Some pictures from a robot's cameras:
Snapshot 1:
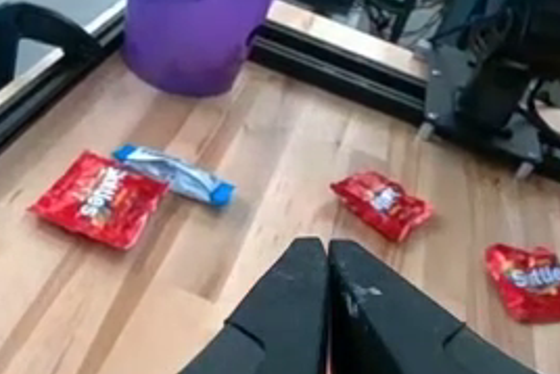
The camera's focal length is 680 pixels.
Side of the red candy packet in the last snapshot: left.
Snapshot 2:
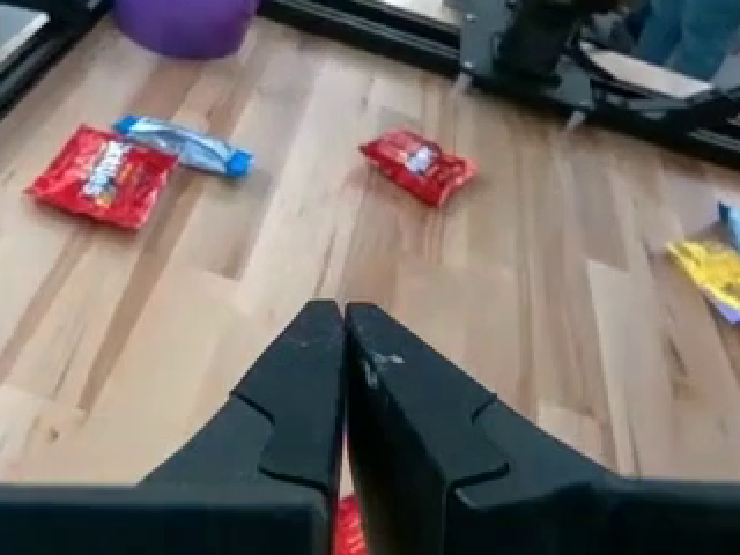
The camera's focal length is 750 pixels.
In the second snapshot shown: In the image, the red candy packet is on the left.
